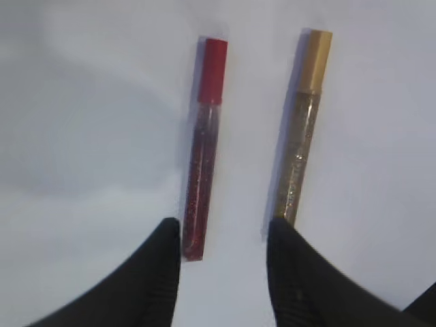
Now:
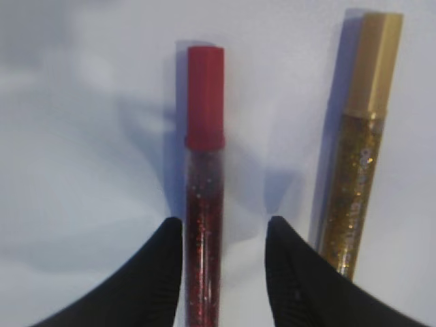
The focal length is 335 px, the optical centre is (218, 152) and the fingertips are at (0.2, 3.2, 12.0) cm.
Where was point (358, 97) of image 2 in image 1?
[305, 81]
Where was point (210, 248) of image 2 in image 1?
[205, 172]
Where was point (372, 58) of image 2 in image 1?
[313, 57]
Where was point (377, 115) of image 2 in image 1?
[315, 92]
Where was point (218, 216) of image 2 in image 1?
[213, 150]
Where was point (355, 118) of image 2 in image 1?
[302, 93]
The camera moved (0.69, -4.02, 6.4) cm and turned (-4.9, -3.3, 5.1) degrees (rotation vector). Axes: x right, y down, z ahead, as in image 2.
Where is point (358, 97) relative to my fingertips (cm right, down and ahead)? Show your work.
In image 1: (305, 81)
Lens distortion: small
Corrected for the turn = (305, 81) rotated by (4.9, 3.3, -5.1) degrees = (320, 40)
Disparity in y = 40 - 97 = -57 px
Pixels from centre = 40 - 152 = -112 px
Depth = (focal length * move down - pixels from centre * move ahead) / disparity = (335 * (-4.02) - (-112) * 6.4) / (-57) = (-1346.7 - (-716.8)) / (-57) = -629.9 / (-57) = 11.1 cm
Right of the camera = (x - centre x) * depth / focal length = (358 - 218) * 11.1 / 335 = 4.6 cm
Down from the camera = (y - centre y) * depth / focal length = (97 - 152) * 11.1 / 335 = -1.8 cm
From the fingertips = (right, down, depth) - fingertips = (4.6, -1.8, 11.1) - (0.2, 3.2, 12.0) = (4.4, -5.0, -0.9) cm
Between the fingers? no
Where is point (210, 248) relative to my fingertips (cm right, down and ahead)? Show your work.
In image 1: (205, 172)
Lens distortion: small
Corrected for the turn = (205, 172) rotated by (4.9, 3.3, -5.1) degrees = (225, 144)
Disparity in y = 144 - 248 = -104 px
Pixels from centre = 144 - 152 = -8 px
Depth = (focal length * move down - pixels from centre * move ahead) / disparity = (335 * (-4.02) - (-8) * 6.4) / (-104) = (-1346.7 - (-51.2)) / (-104) = -1295.5 / (-104) = 12.5 cm
Right of the camera = (x - centre x) * depth / focal length = (210 - 218) * 12.5 / 335 = -0.3 cm
Down from the camera = (y - centre y) * depth / focal length = (248 - 152) * 12.5 / 335 = 3.6 cm
From the fingertips = (right, down, depth) - fingertips = (-0.3, 3.6, 12.5) - (0.2, 3.2, 12.0) = (-0.5, 0.4, 0.5) cm
Between the fingers? yes
